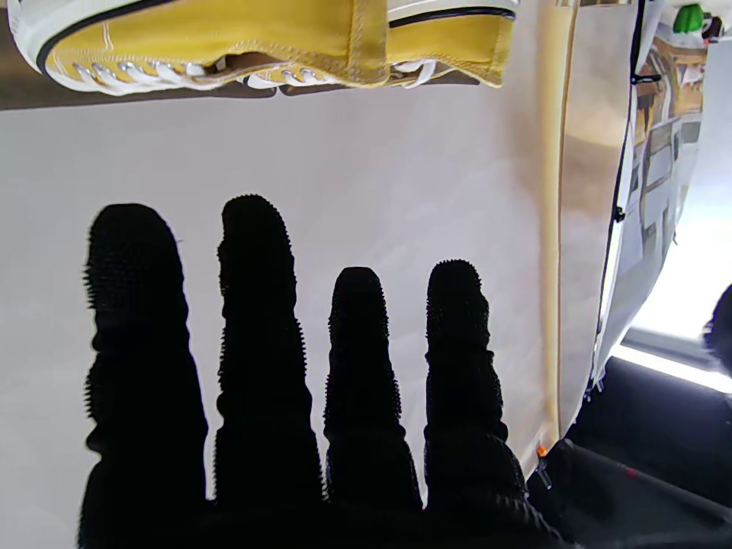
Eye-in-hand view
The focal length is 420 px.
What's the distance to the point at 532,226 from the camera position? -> 85.8 centimetres
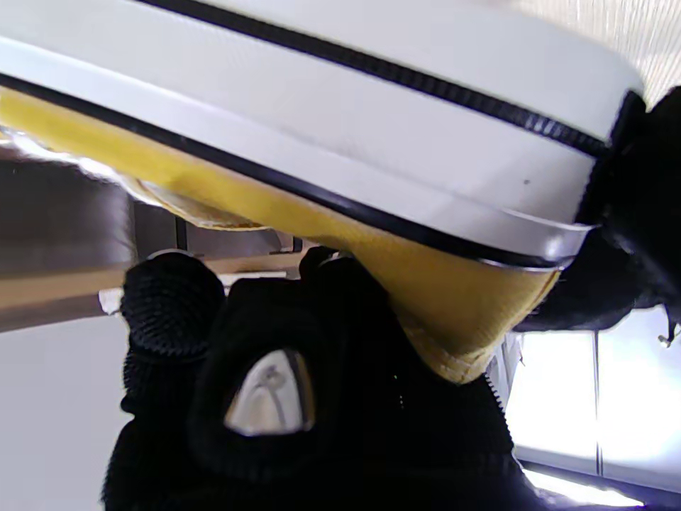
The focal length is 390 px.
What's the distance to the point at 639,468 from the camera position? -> 295.0 centimetres
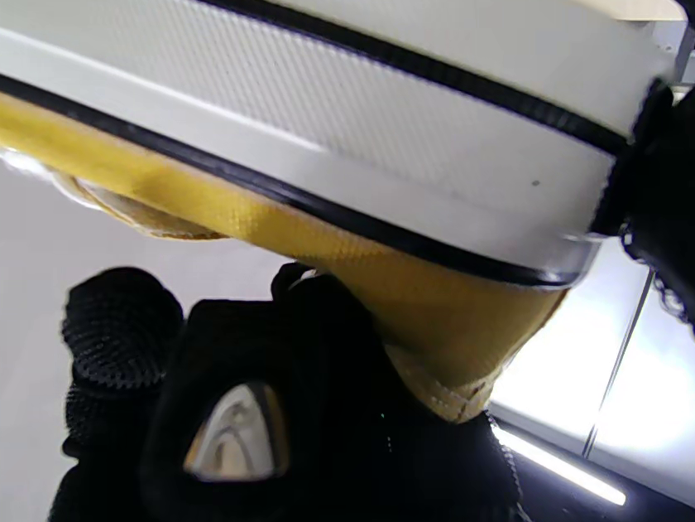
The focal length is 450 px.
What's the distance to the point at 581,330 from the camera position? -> 334.2 centimetres
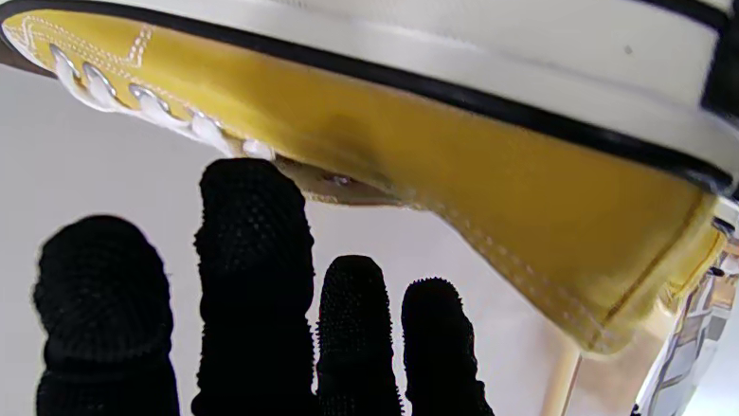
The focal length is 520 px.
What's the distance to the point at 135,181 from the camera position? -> 28.5 centimetres
